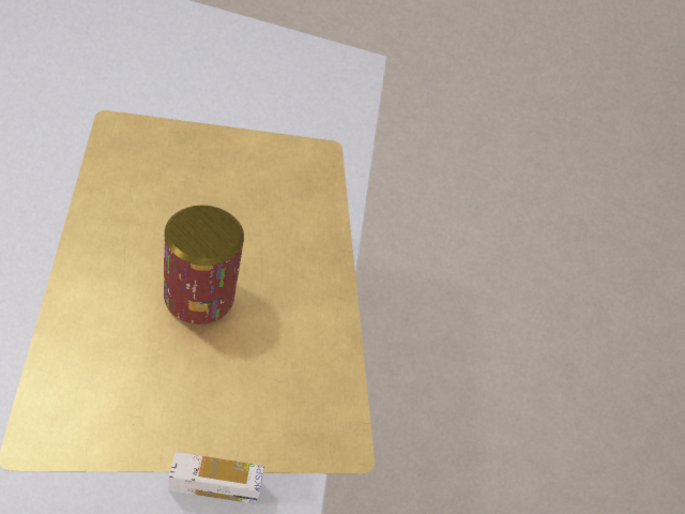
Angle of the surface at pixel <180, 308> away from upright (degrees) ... 0°
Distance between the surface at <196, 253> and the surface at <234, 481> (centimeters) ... 20.1 cm
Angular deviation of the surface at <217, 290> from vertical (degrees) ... 0°
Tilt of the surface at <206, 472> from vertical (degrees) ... 90°
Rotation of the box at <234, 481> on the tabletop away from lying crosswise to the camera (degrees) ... 5°
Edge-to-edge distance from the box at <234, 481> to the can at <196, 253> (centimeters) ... 14.6 cm
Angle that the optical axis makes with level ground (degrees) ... 49°
